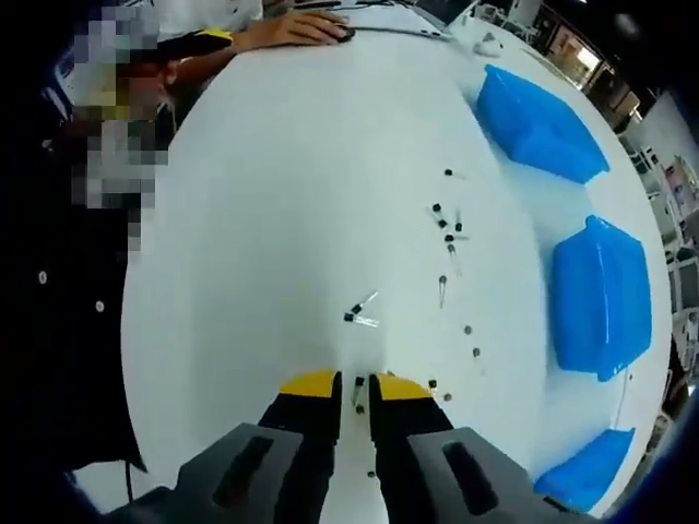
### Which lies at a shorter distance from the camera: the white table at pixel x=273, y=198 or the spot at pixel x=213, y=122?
I'd say the white table at pixel x=273, y=198.

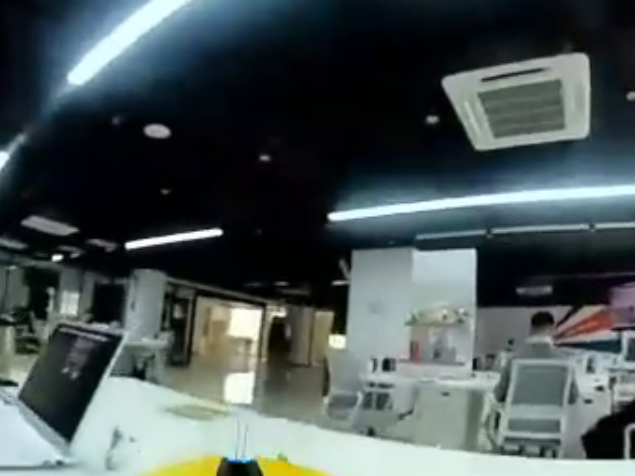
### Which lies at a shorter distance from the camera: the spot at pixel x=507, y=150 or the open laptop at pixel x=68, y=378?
I'd say the open laptop at pixel x=68, y=378.

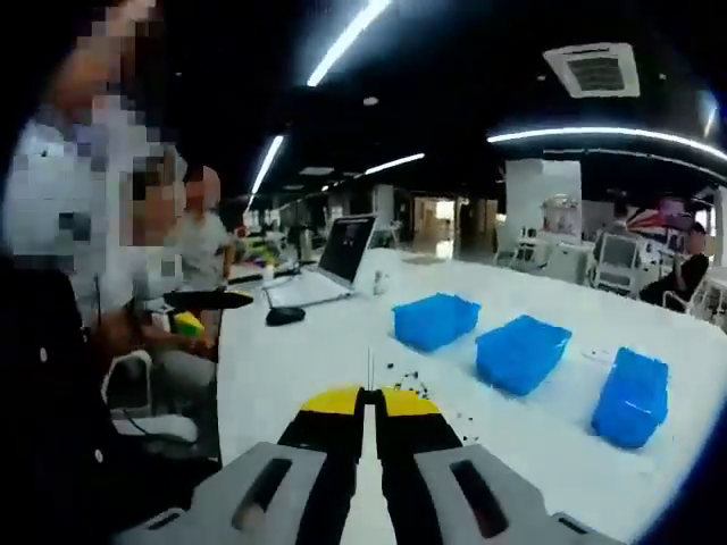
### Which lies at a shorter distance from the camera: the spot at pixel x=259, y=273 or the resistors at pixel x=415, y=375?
I'd say the resistors at pixel x=415, y=375.

